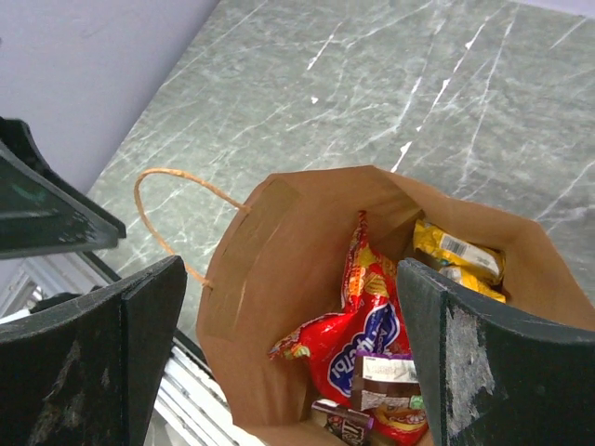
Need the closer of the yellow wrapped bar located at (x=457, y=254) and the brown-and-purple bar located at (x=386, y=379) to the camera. The brown-and-purple bar.
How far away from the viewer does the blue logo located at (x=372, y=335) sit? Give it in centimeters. Maybe 37.8cm.
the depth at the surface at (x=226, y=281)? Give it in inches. I'd estimate 12.3in.
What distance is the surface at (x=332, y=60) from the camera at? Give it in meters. The depth is 0.623m.
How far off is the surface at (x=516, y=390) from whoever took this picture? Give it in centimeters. Its depth is about 6.5cm.
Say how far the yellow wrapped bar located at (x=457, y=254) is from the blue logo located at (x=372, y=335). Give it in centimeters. Somewhere around 14.4cm.
